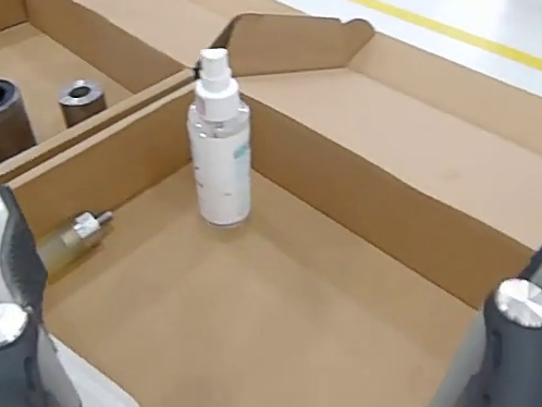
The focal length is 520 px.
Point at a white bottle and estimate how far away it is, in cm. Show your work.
Location: (220, 121)
Opposite edges: (189, 137), (249, 137)
Size in pixels = 249 - 189 = 60 px
Actual size: about 3.9 cm
Distance = focal length * actual size / size in pixels = 520 * 3.9 / 60 = 33.8 cm
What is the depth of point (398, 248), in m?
0.360
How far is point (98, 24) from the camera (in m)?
0.508
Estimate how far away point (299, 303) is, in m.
0.342
